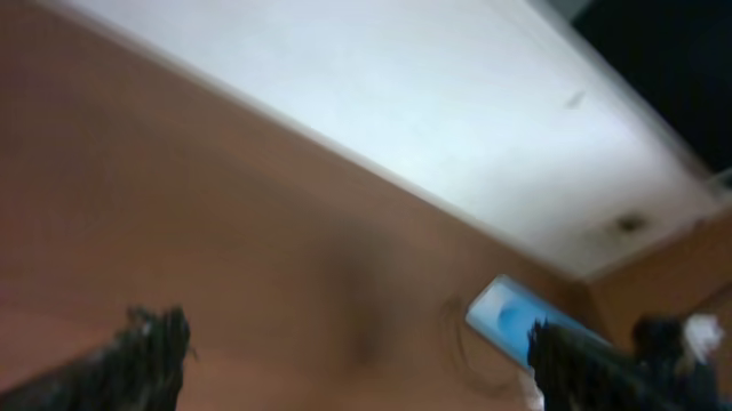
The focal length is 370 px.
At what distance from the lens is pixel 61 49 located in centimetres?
46.0

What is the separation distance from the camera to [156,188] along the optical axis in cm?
43.6

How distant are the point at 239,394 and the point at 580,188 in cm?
76.8

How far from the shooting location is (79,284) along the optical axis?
33.6cm

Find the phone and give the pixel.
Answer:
(514, 320)

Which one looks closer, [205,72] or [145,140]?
[145,140]

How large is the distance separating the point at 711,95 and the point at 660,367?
60.1cm

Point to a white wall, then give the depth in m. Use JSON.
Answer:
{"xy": [378, 104], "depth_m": 0.639}

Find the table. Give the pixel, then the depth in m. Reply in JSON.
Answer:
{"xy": [173, 194], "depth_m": 0.447}

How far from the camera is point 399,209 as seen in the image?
733 millimetres

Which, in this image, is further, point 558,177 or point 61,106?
point 558,177

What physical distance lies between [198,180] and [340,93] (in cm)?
27.4

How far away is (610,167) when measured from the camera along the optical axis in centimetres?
75.7

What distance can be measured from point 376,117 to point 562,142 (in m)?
0.362

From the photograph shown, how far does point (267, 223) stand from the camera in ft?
1.676

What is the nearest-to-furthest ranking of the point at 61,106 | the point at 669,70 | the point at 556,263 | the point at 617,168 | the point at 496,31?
the point at 61,106
the point at 496,31
the point at 669,70
the point at 617,168
the point at 556,263

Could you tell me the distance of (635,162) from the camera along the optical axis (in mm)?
750

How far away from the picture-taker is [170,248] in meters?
0.408

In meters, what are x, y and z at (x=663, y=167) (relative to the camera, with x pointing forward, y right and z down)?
(0.759, 0.613, -0.082)

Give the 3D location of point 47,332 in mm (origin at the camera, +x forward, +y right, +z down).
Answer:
(304, -264, 105)
